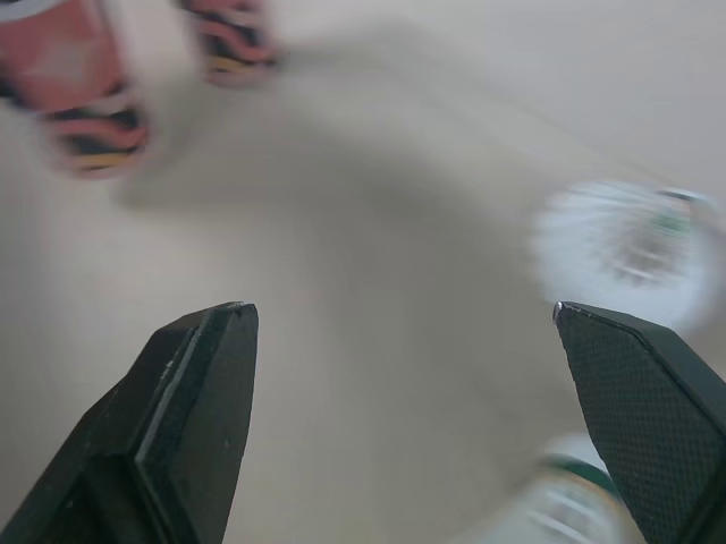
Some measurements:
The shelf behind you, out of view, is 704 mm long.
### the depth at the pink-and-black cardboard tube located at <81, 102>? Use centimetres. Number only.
19.1

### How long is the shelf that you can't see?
704 mm

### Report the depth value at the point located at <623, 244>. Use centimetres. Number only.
18.6

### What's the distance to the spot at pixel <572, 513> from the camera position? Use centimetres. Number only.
12.1

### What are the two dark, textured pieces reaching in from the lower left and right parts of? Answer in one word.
Gripper

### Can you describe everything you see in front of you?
Two reddish cylinders with dark and yellow markings stand at the top left, and a round, white, ridged object is on the right. Part of a white object with a green band shows near the bottom right. My two dark fingers reach in from the lower corners, and the view is rather blurry.

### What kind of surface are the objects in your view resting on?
A plain, pale beige-grey surface

